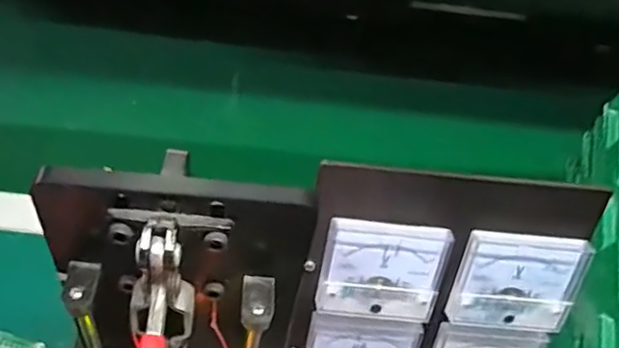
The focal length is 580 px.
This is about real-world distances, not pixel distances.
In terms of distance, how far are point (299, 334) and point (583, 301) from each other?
0.20 m

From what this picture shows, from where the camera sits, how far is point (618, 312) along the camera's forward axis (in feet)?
1.20

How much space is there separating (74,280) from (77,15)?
619 millimetres

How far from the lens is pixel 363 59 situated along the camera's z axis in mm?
849

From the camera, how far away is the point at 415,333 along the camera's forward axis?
1.132 ft

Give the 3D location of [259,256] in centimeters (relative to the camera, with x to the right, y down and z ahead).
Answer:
(-2.7, 4.3, 30.2)

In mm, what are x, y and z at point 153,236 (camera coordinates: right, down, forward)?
(-59, 24, 215)

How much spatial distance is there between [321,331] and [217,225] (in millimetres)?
122

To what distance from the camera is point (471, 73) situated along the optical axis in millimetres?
848

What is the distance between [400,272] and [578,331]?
153 millimetres

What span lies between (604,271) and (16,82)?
0.70 m

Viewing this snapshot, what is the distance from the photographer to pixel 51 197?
0.807 feet

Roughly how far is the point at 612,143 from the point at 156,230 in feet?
1.29

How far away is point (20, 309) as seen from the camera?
0.55m

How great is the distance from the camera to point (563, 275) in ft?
1.10

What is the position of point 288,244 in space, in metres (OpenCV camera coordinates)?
(-0.011, 0.036, 0.298)

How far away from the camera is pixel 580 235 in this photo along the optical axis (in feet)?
1.08

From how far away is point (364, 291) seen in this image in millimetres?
323
